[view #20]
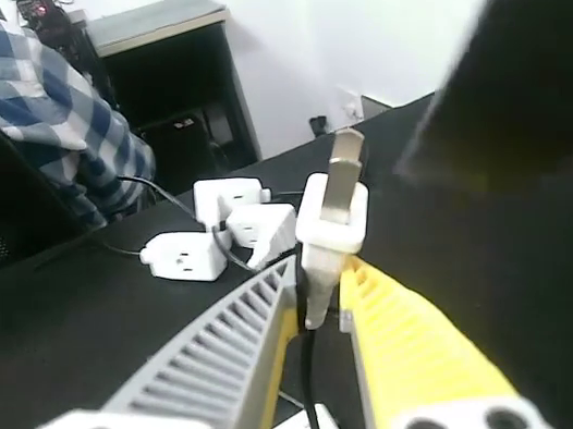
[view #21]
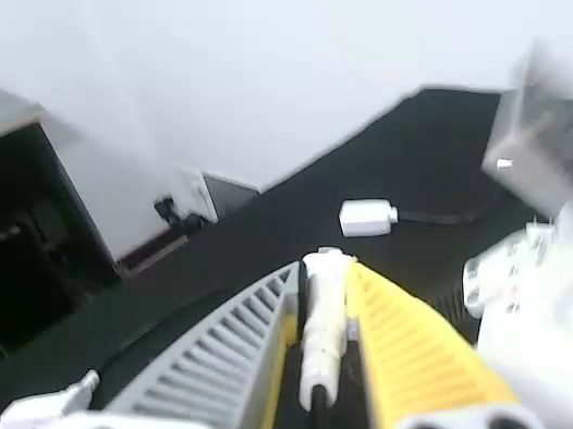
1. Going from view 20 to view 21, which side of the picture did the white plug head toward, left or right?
Right.
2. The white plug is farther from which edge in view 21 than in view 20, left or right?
Left.
